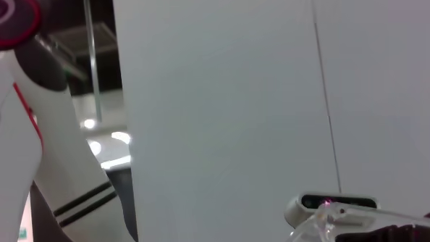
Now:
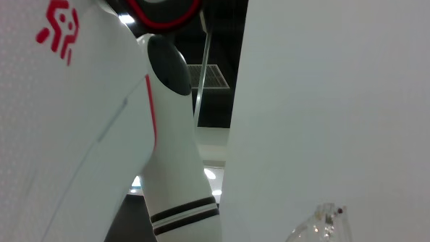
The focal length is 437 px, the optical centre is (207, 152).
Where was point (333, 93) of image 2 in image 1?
[210, 45]
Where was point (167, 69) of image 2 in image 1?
[37, 69]
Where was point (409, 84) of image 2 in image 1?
[273, 23]
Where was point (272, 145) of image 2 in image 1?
[167, 106]
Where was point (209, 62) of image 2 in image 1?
[94, 22]
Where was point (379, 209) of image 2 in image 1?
[271, 141]
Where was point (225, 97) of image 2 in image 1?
hidden
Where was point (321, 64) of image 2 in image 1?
[194, 19]
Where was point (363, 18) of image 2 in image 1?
out of view
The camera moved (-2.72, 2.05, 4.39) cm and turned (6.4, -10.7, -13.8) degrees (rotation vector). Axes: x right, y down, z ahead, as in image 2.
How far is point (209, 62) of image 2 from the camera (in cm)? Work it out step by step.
Same point in image 1: (94, 22)
Lens distortion: small
Corrected for the turn = (94, 22) rotated by (-6.4, 10.7, 13.8) degrees = (206, 63)
Parallax in x = 206 − 209 = -3 px, too small to triangulate
Depth by eye ≈ 444.7 cm
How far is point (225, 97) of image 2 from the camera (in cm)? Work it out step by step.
Same point in image 1: hidden, so can't triangulate
Depth by eye ≈ 521.7 cm
